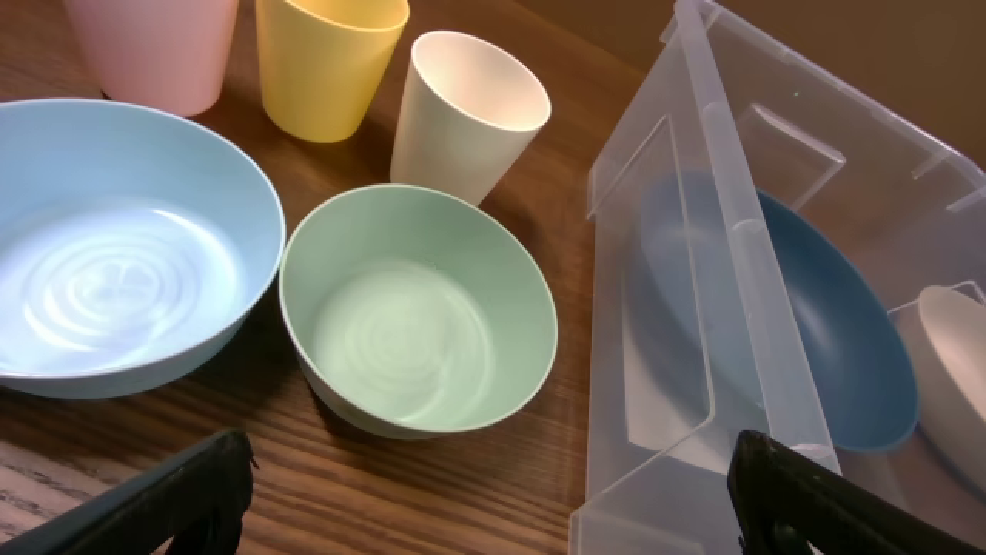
Q: If the blue bowl at (x=142, y=216) were pushed to the right in the image, would it end up nearer the photo's centre?
A: yes
Q: Assuming x increases rightward, does the blue bowl at (x=142, y=216) have a smaller x-coordinate than the image's centre pixel?
A: yes
Q: If the container at (x=834, y=168) were knocked straight sideways toward the closer of the photo's left and right edges, which edge would it head for, right or left?
A: right
